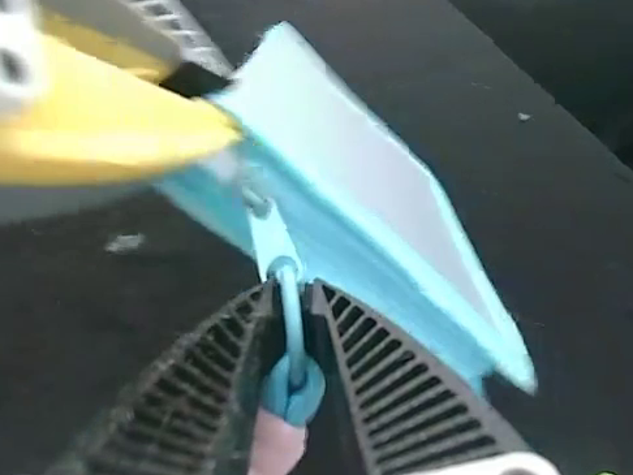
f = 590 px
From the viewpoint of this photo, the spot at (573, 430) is 28.0 centimeters away.
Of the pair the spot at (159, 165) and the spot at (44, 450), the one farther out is the spot at (44, 450).
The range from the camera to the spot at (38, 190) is 8.5 centimeters.
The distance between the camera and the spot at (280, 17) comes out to 44.2 centimeters.
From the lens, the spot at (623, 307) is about 34.6 centimeters away.
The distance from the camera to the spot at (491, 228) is 35.7 centimeters.
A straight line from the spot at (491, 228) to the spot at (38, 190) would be 30.9 centimeters long.
